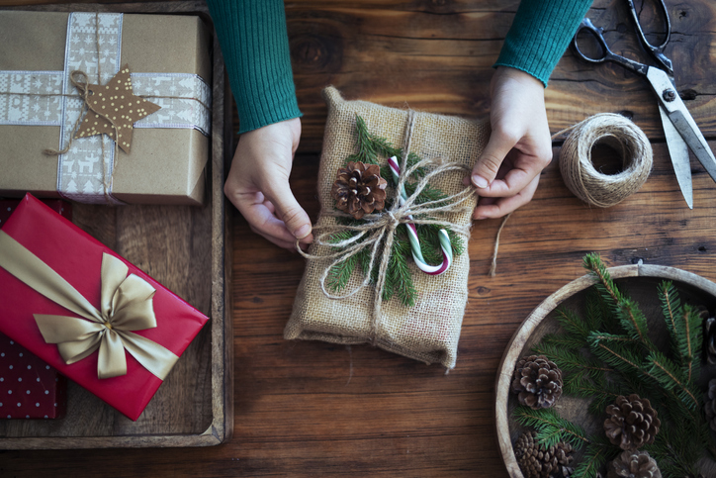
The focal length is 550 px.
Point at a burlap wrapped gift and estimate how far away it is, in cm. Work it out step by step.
Location: (432, 291)
Endpoints: (379, 346), (406, 111)
Size in the image = sqrt((406 - 379)^2 + (346 - 111)^2) = 237 px
Actual size ≈ 23.5 cm
Distance from the camera = focal length * actual size / size in the image = 550 * 23.5 / 237 = 54.5 cm
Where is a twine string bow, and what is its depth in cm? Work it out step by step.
Location: (389, 225)
Endpoints: (323, 292), (452, 163)
Size in the image = sqrt((452 - 323)^2 + (292 - 163)^2) = 182 px
Actual size ≈ 17.5 cm
Distance from the camera = focal length * actual size / size in the image = 550 * 17.5 / 182 = 52.9 cm
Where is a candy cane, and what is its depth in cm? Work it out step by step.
Location: (414, 234)
Endpoints: (388, 159), (441, 273)
Size in the image = sqrt((441 - 388)^2 + (273 - 159)^2) = 126 px
Actual size ≈ 12.0 cm
Distance from the camera = focal length * actual size / size in the image = 550 * 12.0 / 126 = 52.4 cm
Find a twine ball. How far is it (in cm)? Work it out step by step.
Location: (585, 168)
Endpoints: (573, 193), (637, 126)
Size in the image = sqrt((637 - 573)^2 + (193 - 126)^2) = 93 px
Actual size ≈ 9.5 cm
Distance from the camera = focal length * actual size / size in the image = 550 * 9.5 / 93 = 56.2 cm
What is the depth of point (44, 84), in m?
0.563
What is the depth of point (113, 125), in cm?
55.7
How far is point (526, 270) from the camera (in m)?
0.600
